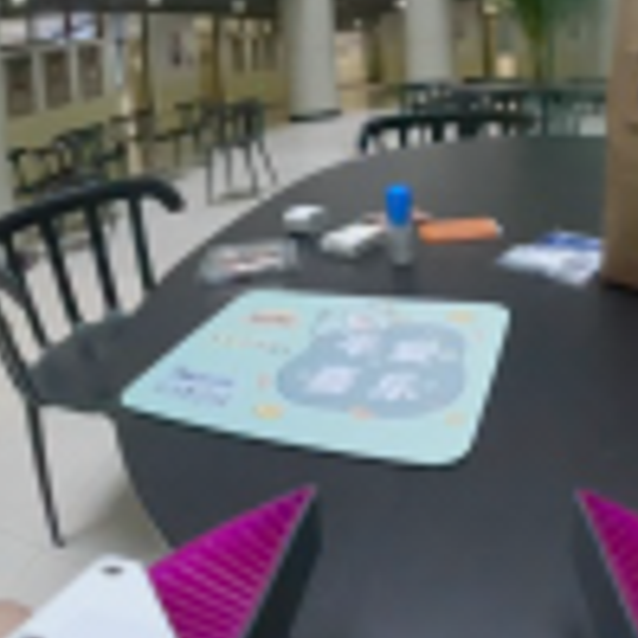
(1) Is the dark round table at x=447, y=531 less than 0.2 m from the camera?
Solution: No.
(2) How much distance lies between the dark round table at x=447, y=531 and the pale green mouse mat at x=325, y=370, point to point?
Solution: It comes to 18.2 cm.
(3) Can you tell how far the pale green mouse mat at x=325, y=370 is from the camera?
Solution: It's about 41.7 cm away.
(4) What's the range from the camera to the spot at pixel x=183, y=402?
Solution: Approximately 40.0 cm.
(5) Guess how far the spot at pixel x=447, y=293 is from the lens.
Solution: The spot at pixel x=447, y=293 sits about 51.7 cm away.
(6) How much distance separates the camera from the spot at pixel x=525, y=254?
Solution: The depth is 57.3 cm.
